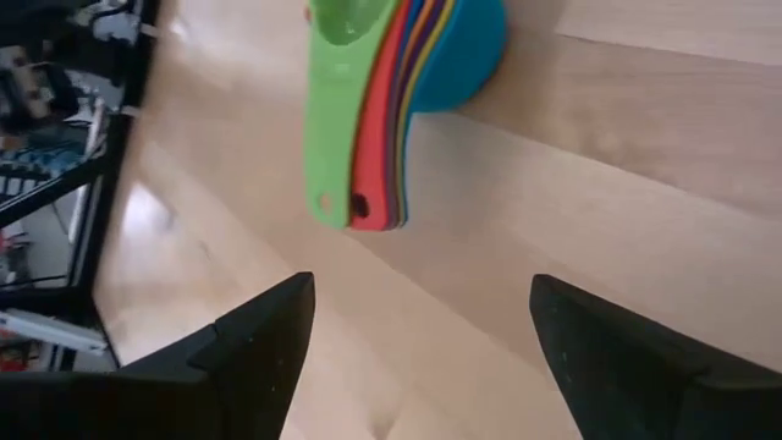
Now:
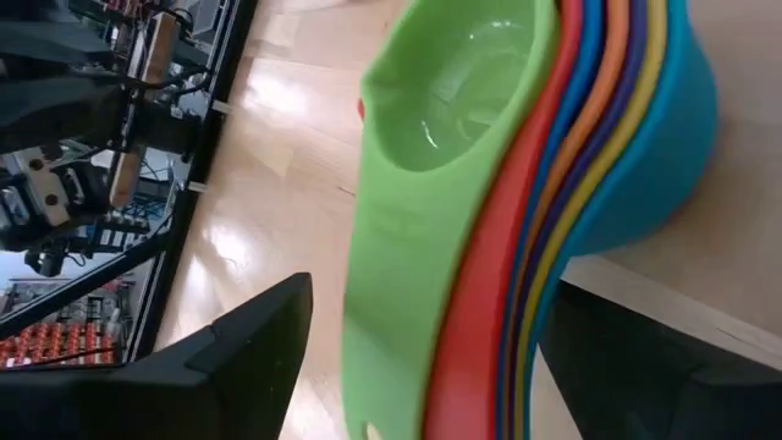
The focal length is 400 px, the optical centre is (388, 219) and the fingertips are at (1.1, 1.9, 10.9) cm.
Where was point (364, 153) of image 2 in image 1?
[312, 42]
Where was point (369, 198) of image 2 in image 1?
[318, 65]
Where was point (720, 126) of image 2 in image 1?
[507, 28]
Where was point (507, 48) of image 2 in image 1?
out of view
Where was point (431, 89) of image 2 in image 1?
[352, 1]
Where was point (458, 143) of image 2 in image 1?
[365, 25]
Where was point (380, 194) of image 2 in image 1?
[324, 61]
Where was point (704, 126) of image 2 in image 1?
[495, 13]
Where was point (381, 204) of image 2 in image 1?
[325, 66]
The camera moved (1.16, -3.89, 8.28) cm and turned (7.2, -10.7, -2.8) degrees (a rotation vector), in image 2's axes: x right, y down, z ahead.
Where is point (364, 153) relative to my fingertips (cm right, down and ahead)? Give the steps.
Match in image 1: (312, 42)
Lens distortion: small
With the camera's turn undone = (312, 42) rotated by (-7.2, 10.7, 2.8) degrees = (396, 100)
Shift in y = 100 - 153 = -53 px
Pixels from centre = 100 - 219 = -119 px
Depth = (focal length * move down - pixels from centre * move ahead) / shift = (400 * (-3.89) - (-119) * 8.28) / (-53) = (-1556 - (-985.32)) / (-53) = -570.68 / (-53) = 10.8 cm
Right of the camera = (x - centre x) * depth / focal length = (364 - 388) * 10.8 / 400 = -0.6 cm
Down from the camera = (y - centre y) * depth / focal length = (153 - 219) * 10.8 / 400 = -1.8 cm
Offset = (right, down, depth) - fingertips = (-0.6, -1.8, 10.8) - (1.1, 1.9, 10.9) = (-1.7, -3.7, -0.1) cm
Would closing now pinch that exact spot? no
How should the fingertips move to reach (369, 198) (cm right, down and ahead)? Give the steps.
Match in image 1: (318, 65)
Lens distortion: small
With the camera's turn undone = (318, 65) rotated by (-7.2, 10.7, 2.8) degrees = (401, 121)
Shift in y = 121 - 198 = -77 px
Pixels from centre = 121 - 219 = -98 px
Depth = (focal length * move down - pixels from centre * move ahead) / shift = (400 * (-3.89) - (-98) * 8.28) / (-77) = (-1556 - (-811.44)) / (-77) = -744.56 / (-77) = 9.7 cm
Right of the camera = (x - centre x) * depth / focal length = (369 - 388) * 9.7 / 400 = -0.5 cm
Down from the camera = (y - centre y) * depth / focal length = (198 - 219) * 9.7 / 400 = -0.5 cm
Offset = (right, down, depth) - fingertips = (-0.5, -0.5, 9.7) - (1.1, 1.9, 10.9) = (-1.6, -2.4, -1.2) cm
Would closing now pinch that exact spot? no
